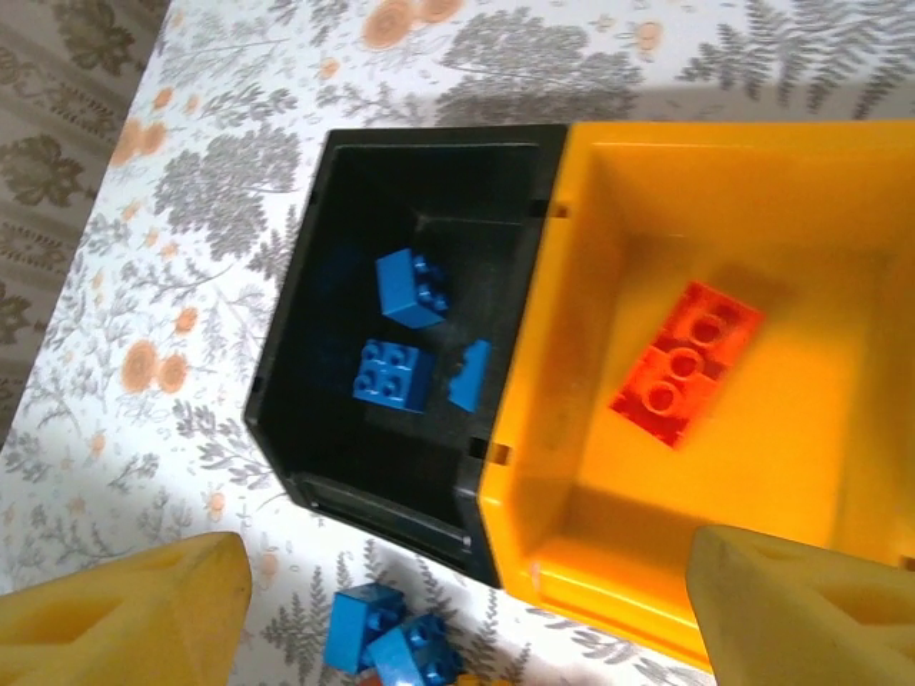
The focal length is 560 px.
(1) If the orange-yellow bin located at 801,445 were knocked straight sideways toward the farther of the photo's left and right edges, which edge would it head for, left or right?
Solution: Left
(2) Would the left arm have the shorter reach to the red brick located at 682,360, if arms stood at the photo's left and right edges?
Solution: No
